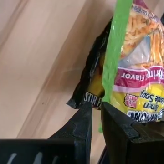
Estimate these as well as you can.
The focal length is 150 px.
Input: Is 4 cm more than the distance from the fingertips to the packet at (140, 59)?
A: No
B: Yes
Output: A
